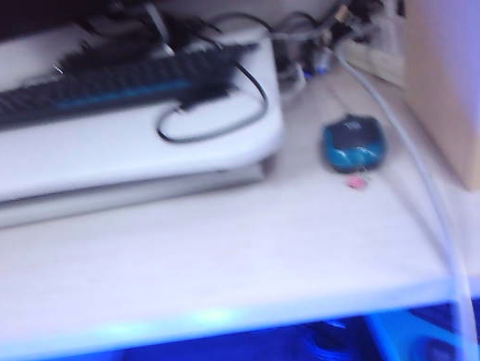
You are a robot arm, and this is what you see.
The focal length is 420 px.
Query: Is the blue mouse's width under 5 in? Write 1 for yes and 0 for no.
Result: 1
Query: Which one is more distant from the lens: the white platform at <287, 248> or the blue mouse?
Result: the blue mouse
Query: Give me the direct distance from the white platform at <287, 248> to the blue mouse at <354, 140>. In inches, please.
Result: 5.2 in
